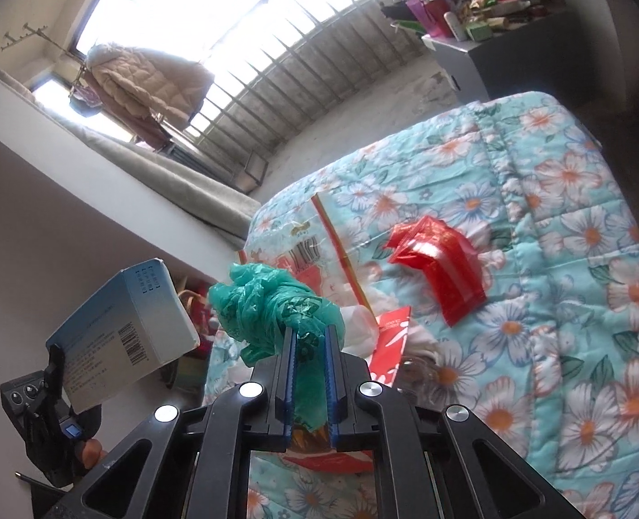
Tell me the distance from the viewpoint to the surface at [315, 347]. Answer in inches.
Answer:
Approximately 4.5in
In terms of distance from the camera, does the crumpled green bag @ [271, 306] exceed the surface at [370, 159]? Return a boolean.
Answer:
False
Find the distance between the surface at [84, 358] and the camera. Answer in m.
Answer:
Approximately 0.143m
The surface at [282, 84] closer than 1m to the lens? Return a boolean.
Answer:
False
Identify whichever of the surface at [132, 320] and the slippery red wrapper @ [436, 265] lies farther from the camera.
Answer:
The slippery red wrapper @ [436, 265]
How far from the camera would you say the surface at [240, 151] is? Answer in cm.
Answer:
Approximately 234.3cm
